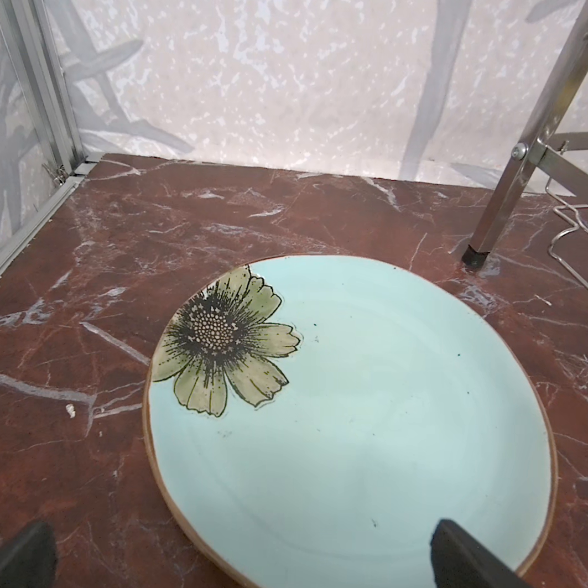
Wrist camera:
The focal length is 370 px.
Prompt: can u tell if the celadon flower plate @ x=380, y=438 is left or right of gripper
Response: right

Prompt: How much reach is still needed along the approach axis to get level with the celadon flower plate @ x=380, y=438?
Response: 8.4 centimetres from the fingertips.

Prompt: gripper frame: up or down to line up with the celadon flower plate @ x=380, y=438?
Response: Shift down.

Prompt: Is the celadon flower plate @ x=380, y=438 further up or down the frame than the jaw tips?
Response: The celadon flower plate @ x=380, y=438 is further up in the frame.

